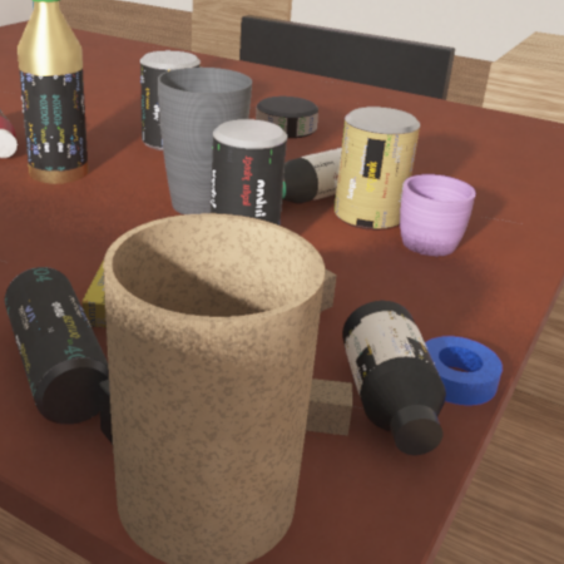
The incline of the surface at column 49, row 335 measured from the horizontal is 19°.
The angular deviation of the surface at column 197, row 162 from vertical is 7°.
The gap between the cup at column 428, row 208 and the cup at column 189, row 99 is 17 cm.
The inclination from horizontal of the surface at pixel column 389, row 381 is 47°.
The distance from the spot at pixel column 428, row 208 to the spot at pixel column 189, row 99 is 25 cm.
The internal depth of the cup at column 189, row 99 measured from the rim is 13 cm.
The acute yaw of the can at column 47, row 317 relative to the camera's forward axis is 29°.
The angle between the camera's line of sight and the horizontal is 30°.
